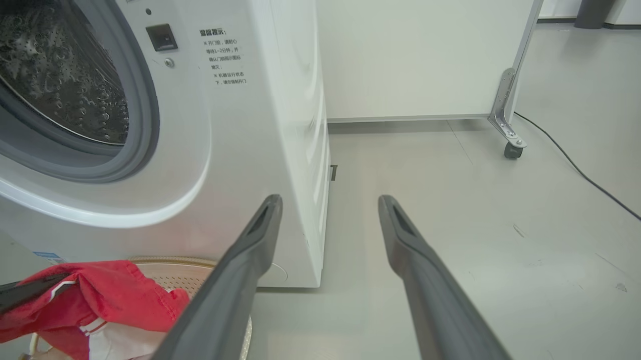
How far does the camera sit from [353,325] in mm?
434

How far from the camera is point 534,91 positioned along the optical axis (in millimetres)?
1094

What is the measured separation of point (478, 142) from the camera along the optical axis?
0.825 m

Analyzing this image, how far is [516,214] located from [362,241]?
0.382m

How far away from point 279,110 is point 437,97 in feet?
2.417

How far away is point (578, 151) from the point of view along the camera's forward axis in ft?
2.381

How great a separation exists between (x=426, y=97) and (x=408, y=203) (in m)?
0.393

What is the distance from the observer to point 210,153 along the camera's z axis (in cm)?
26.4

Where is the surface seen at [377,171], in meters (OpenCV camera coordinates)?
(0.184, -0.089, 0.770)

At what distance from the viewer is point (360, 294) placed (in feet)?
1.564

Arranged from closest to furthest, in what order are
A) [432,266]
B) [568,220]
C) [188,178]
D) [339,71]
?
[432,266] < [188,178] < [568,220] < [339,71]

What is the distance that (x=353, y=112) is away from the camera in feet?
2.796

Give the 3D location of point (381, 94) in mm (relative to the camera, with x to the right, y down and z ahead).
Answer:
(206, -345, 800)

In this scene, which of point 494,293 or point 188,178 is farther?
point 494,293

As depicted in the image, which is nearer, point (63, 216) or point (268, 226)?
point (268, 226)

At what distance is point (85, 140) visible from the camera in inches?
14.13

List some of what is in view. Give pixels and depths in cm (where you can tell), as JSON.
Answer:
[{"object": "caster leg", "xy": [510, 148], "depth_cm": 72.1}, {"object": "steel drum", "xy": [60, 89]}, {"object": "black cable", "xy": [578, 170]}]

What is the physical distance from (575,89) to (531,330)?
4.330 feet
